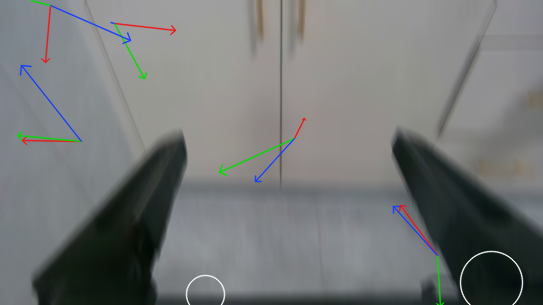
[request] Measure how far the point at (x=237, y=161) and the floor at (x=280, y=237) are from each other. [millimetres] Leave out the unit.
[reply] 289
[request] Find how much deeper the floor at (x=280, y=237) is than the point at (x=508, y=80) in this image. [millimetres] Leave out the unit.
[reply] 256
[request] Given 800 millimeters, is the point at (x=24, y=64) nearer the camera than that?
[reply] yep
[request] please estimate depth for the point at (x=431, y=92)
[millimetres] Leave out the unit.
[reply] 668
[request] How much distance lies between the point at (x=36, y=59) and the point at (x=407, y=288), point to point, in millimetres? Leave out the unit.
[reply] 1033
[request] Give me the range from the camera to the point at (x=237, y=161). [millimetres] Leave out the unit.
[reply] 849
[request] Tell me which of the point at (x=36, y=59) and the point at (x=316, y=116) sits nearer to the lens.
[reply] point at (x=36, y=59)
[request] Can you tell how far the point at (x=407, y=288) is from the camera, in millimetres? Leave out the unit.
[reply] 781
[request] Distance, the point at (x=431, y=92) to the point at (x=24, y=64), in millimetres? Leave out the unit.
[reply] 845
